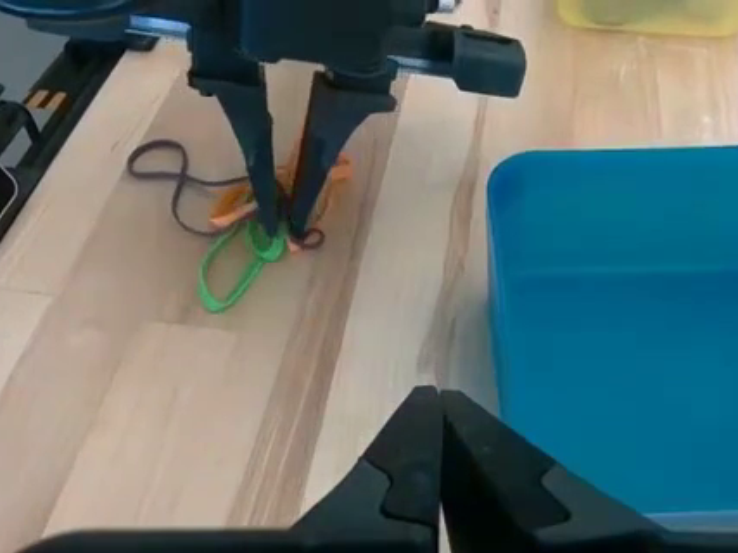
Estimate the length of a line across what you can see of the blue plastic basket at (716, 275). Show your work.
Real size: about 13.5 cm
Edge pixels: (713, 148), (718, 515)
Size in pixels = sqrt((718 - 713)^2 + (515 - 148)^2) = 367 px
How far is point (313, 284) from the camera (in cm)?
25.9
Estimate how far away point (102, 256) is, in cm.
27.2
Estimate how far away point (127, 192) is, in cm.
29.2
